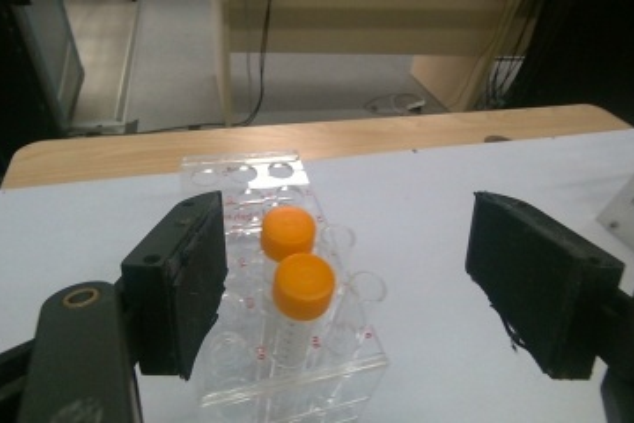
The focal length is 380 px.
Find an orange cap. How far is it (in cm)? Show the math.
Position in the image: (303, 275)
Endpoints: (303, 254), (303, 319)
Span in pixels = 319 - 254 = 65 px
Real span ≈ 2.2 cm
Depth = focal length × real span / span in pixels = 380 × 2.2 / 65 = 12.9 cm
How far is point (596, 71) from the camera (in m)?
1.168
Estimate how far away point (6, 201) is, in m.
0.299
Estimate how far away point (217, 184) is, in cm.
23.5
